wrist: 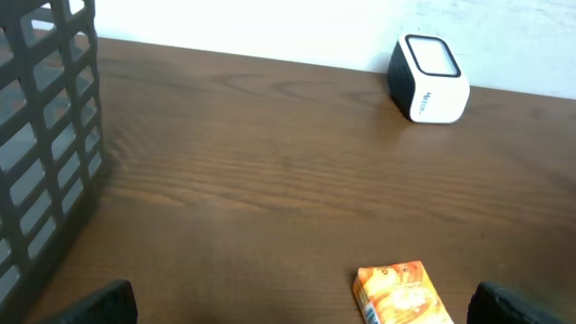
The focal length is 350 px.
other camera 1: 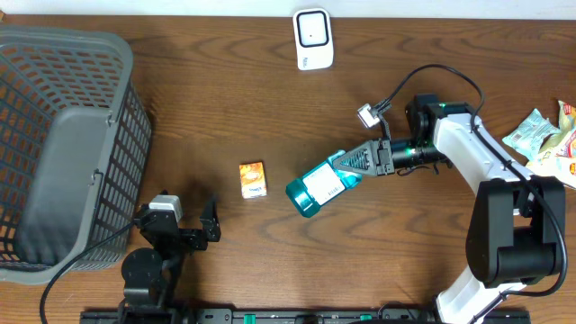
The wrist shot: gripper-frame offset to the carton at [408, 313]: 77 mm right / 122 mm down / 108 mm forward
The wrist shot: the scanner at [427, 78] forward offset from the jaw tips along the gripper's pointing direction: 402 mm
